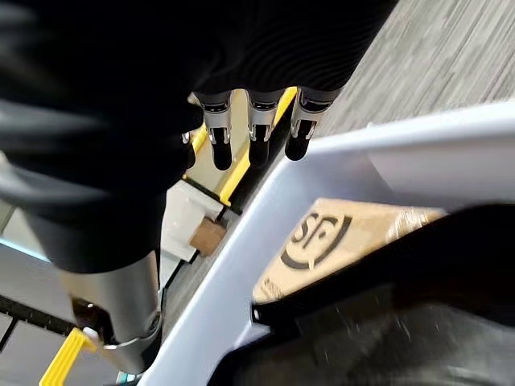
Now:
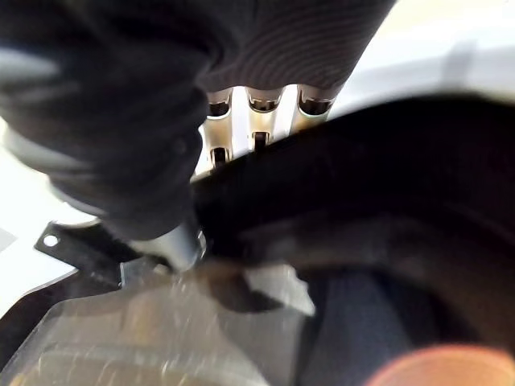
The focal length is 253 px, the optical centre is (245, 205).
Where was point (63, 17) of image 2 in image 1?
on the gripper
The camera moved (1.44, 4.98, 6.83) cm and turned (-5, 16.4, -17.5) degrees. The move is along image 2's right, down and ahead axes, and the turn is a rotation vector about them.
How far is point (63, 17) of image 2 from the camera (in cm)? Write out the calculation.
Match in image 1: it moves with the camera, so can't triangulate
Estimated depth ≈ 3.9 cm
